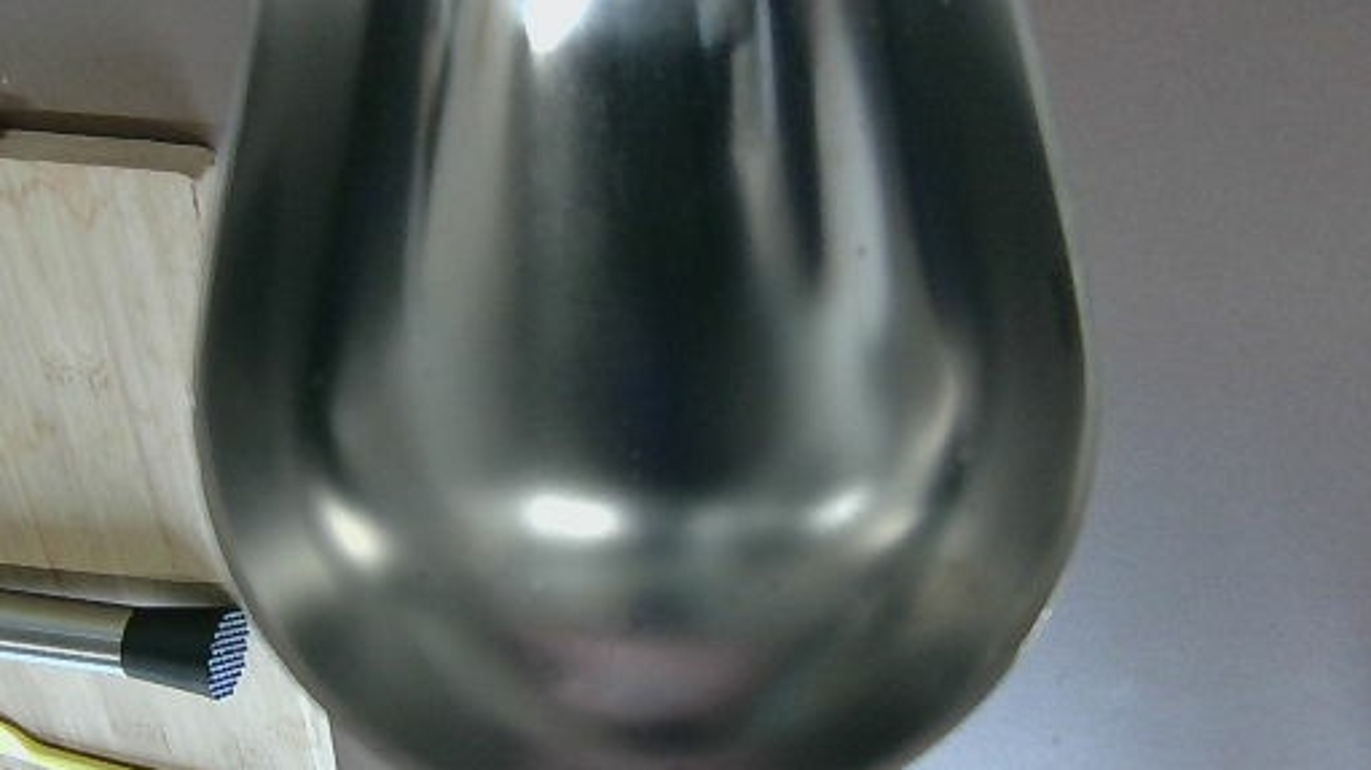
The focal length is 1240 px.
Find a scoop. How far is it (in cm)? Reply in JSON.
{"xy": [639, 374], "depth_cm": 13.6}
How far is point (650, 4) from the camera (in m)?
0.138
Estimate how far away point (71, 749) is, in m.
0.517
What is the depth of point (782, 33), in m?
0.137
